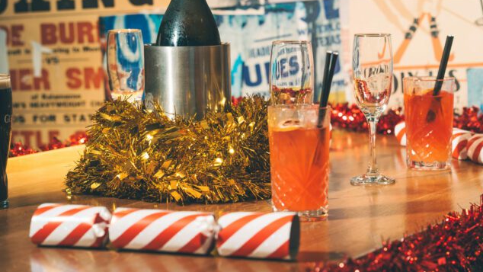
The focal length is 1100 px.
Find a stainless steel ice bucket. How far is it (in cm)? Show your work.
Location: (187, 78)
Endpoints: (144, 77), (231, 80)
Span in pixels = √((231 − 144)² + (80 − 77)²) = 87 px
True span ≈ 11.6 cm
Depth = focal length × true span ÷ span in pixels = 1100 × 11.6 ÷ 87 = 146.7 cm
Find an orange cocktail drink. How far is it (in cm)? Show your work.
Location: (299, 159)
Endpoints: (295, 106), (303, 219)
Span in pixels = √((303 − 295)² + (219 − 106)²) = 113 px
True span ≈ 13.6 cm
Depth = focal length × true span ÷ span in pixels = 1100 × 13.6 ÷ 113 = 132.4 cm
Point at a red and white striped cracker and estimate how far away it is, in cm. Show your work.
Location: (162, 230)
Endpoints: (110, 228), (214, 233)
Span in pixels = √((214 − 110)² + (233 − 228)²) = 104 px
True span ≈ 11.7 cm
Depth = focal length × true span ÷ span in pixels = 1100 × 11.7 ÷ 104 = 123.8 cm
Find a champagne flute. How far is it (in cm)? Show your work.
Location: (372, 93)
Endpoints: (372, 33), (372, 184)
Span in pixels = 184 − 33 = 151 px
True span ≈ 20.8 cm
Depth = focal length × true span ÷ span in pixels = 1100 × 20.8 ÷ 151 = 151.5 cm
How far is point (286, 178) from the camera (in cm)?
132.1
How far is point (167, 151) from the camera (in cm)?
141.1
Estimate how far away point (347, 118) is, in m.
1.957
